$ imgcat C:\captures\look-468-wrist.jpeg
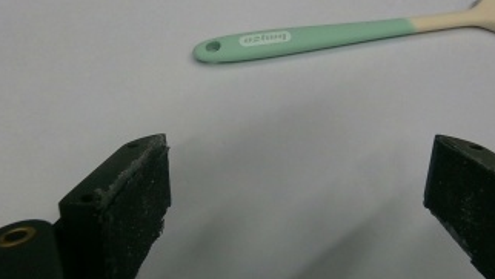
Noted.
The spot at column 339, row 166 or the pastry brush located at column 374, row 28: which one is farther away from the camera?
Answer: pastry brush located at column 374, row 28
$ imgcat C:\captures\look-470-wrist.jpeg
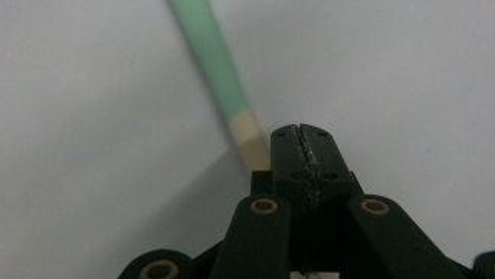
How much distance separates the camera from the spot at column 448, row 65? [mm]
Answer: 127
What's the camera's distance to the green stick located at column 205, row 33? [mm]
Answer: 136
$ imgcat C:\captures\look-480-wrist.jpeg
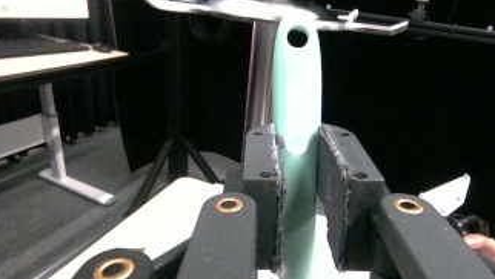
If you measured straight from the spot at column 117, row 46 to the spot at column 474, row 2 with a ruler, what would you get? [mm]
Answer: 1422
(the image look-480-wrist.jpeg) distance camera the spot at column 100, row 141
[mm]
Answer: 2416
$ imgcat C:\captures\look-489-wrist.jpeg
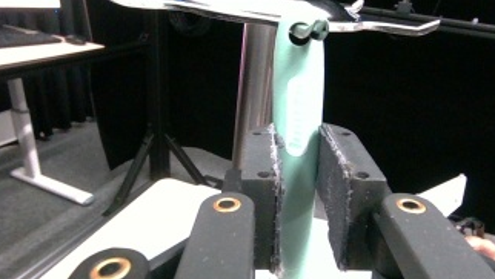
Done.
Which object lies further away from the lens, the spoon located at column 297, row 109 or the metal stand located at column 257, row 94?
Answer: metal stand
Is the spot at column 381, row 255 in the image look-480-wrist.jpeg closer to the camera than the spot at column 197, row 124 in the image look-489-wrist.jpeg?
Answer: yes
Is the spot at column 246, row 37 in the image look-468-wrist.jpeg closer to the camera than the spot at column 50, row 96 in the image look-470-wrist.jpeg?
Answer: no
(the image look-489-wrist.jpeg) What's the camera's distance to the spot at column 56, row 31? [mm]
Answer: 1962
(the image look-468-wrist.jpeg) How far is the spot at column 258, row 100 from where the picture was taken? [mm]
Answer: 160
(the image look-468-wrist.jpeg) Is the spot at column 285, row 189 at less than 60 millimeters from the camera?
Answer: no
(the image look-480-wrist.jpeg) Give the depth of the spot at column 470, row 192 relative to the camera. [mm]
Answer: 1263
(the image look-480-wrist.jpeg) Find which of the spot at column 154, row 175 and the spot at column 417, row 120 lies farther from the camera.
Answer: spot at column 154, row 175
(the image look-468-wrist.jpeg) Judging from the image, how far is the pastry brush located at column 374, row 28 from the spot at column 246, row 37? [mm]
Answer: 67
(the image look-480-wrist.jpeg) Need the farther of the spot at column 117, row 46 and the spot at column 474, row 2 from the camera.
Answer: spot at column 117, row 46
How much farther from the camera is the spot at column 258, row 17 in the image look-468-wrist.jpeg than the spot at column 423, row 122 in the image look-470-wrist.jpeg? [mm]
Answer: 64
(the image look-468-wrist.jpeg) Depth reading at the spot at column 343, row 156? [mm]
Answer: 143
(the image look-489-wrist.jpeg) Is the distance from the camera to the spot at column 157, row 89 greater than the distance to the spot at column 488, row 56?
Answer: yes
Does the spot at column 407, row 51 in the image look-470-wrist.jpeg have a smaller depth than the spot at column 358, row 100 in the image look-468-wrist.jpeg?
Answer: yes
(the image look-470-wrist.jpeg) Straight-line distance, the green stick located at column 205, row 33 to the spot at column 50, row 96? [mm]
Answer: 67
